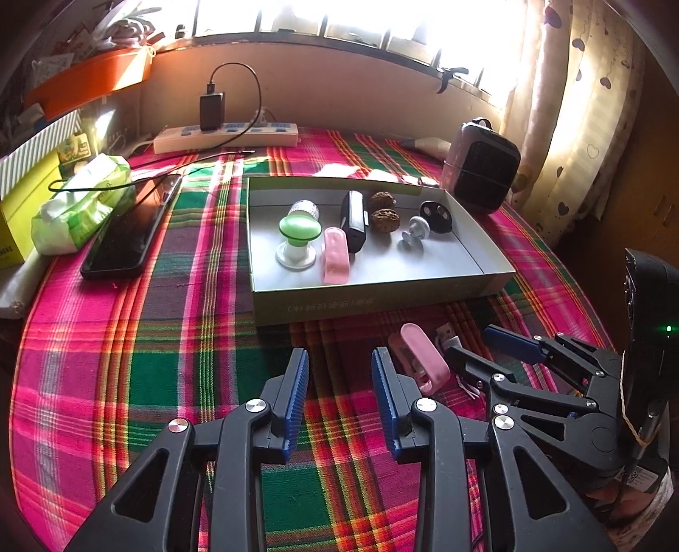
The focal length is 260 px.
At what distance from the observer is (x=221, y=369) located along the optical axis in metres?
0.143

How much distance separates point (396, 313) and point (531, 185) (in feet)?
1.719

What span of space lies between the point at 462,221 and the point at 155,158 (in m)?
0.469

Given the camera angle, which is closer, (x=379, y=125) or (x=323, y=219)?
(x=323, y=219)

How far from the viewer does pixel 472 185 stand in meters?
0.323

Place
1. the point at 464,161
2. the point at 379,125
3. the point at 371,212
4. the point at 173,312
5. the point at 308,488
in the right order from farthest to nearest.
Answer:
the point at 379,125 → the point at 464,161 → the point at 371,212 → the point at 173,312 → the point at 308,488

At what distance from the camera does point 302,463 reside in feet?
0.387

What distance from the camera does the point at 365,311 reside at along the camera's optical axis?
0.187 meters

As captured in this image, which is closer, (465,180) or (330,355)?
(330,355)

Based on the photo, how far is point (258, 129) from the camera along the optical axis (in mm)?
363

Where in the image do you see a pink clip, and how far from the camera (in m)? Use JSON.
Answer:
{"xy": [335, 255], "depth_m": 0.192}

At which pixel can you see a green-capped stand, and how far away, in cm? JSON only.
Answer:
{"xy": [298, 229], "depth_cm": 18.8}

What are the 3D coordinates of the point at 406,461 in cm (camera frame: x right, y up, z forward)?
(2.0, -5.3, 6.5)

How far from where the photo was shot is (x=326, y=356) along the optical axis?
16.4 cm

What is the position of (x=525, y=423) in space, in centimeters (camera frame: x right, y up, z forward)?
(8.3, -6.1, 8.3)

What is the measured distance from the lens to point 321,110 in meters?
0.482

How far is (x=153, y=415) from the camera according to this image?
112mm

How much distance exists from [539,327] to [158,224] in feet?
1.370

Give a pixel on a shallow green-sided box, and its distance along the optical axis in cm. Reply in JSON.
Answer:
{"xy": [488, 276], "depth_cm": 20.4}

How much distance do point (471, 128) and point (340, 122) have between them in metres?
0.335

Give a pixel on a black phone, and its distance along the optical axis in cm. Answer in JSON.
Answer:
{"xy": [127, 229], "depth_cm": 18.7}
